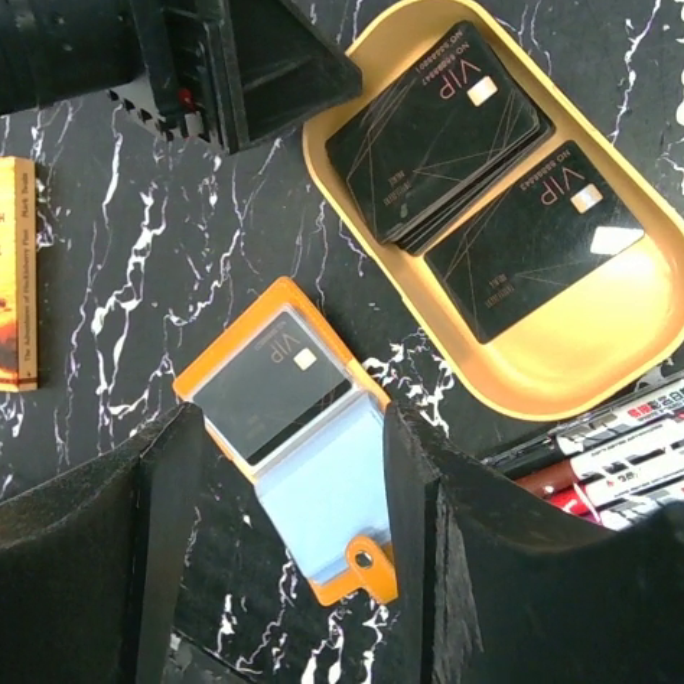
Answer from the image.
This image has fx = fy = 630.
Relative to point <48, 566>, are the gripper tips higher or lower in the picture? Higher
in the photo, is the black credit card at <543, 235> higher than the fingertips Yes
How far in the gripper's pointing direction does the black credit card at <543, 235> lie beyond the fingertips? About 133 mm
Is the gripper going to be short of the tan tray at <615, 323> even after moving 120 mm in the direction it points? No
